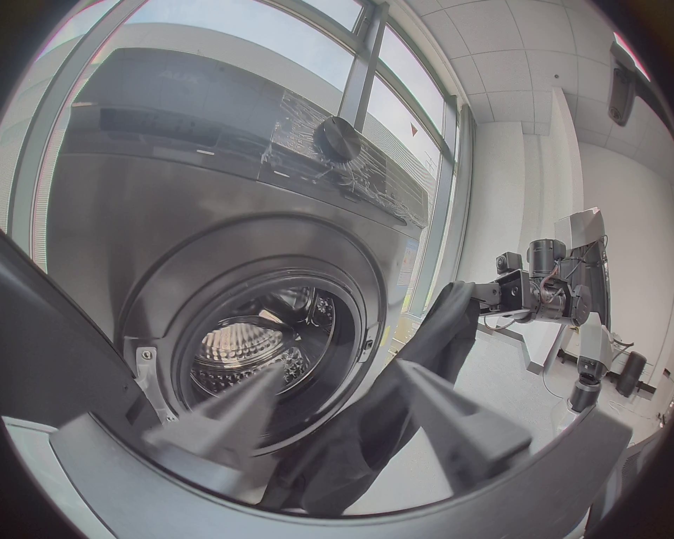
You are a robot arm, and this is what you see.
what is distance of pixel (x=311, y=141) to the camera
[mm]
175 mm.
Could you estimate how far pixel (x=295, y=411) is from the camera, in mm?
311 mm.
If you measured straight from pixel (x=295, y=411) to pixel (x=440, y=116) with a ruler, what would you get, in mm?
2762 mm.
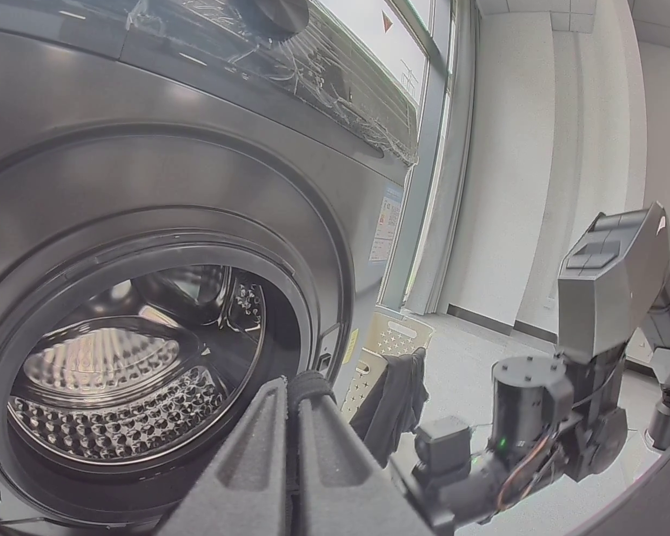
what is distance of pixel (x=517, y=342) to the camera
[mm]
2042 mm.
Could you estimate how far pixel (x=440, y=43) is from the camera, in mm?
1753 mm.
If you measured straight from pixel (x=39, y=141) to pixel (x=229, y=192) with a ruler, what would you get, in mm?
122 mm.
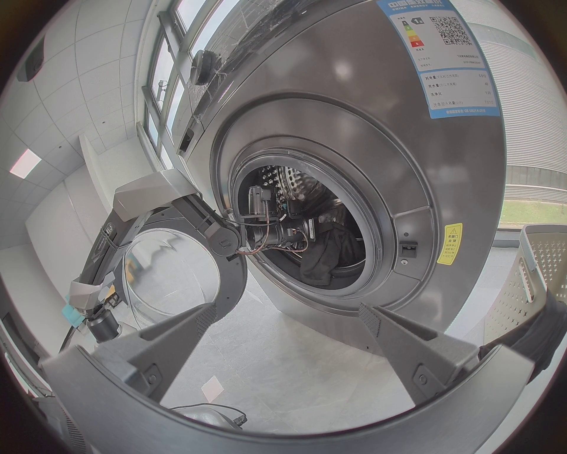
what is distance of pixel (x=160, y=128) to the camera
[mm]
1836 mm.
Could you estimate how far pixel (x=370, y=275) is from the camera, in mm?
209 mm.
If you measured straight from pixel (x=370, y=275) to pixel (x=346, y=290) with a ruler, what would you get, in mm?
79 mm.
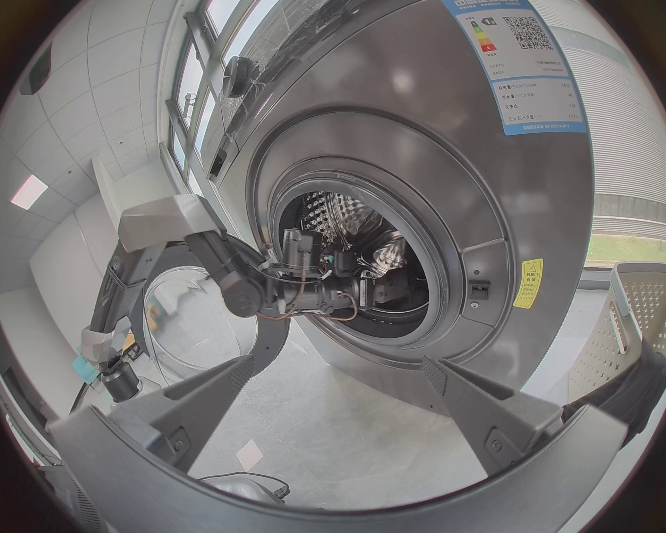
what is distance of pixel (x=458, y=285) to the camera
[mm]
167 mm.
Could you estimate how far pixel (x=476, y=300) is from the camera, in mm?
158 mm.
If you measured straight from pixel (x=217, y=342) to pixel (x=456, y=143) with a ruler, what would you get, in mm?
568 mm.
